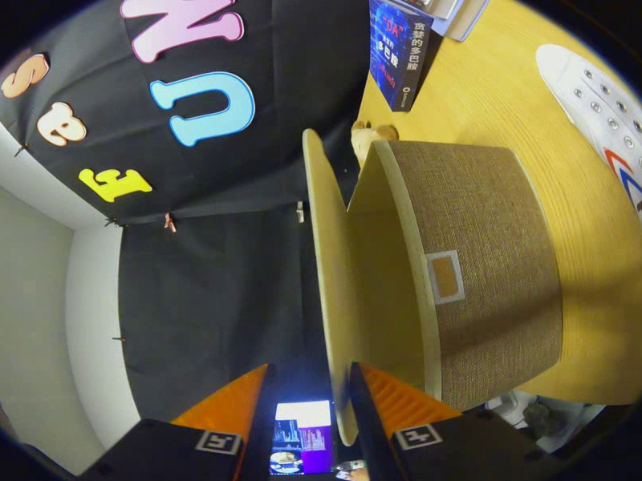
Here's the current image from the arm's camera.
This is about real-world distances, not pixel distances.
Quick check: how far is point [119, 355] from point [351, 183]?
They're about 158.9 cm apart.
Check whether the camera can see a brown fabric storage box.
yes
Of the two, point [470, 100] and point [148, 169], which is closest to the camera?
Point [470, 100] is the nearer one.
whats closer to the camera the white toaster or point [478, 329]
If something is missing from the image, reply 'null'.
null
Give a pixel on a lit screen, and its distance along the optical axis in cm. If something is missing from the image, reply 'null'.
[302, 437], 76.3 cm
